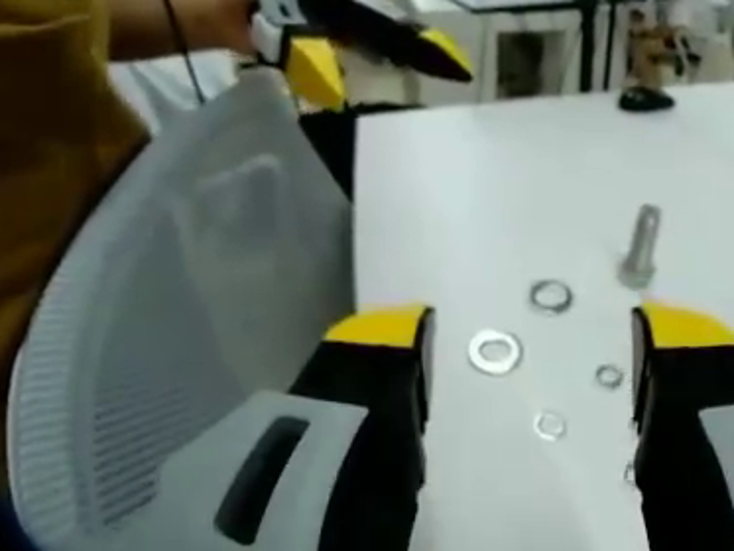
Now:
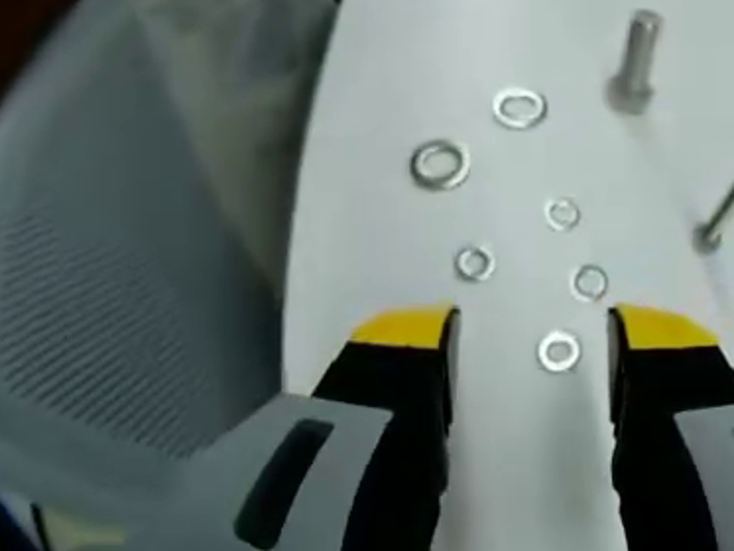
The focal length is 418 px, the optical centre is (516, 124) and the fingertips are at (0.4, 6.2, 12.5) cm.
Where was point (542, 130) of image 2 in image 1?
[572, 312]
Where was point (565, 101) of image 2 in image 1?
[585, 285]
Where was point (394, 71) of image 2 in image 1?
[429, 271]
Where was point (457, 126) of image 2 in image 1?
[501, 317]
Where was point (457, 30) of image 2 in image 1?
[476, 230]
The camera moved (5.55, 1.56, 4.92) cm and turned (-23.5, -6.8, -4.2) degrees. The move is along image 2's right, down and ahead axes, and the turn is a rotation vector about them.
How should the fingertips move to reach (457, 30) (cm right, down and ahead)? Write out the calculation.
Match in image 1: (476, 230)
Lens distortion: small
With the camera's turn undone = (476, 230) rotated by (23.5, 6.8, 4.2) degrees = (525, 54)
Parallax in x = 525 - 457 = 68 px
Pixels from centre = 525 - 516 = 9 px
Depth = (focal length · move right - pixels from centre · move ahead) / parallax = (418 · 5.55 - 9 · 4.92) / 68 = (2319.9 - 44.28) / 68 = 2275.62 / 68 = 33.5 cm
Right of the camera ≈ -4.9 cm
Down from the camera ≈ -7.7 cm
Offset = (right, down, depth) - fingertips = (-4.9, -7.7, 33.5) - (0.4, 6.2, 12.5) = (-5.3, -13.9, 21.0) cm
Between the fingers? no
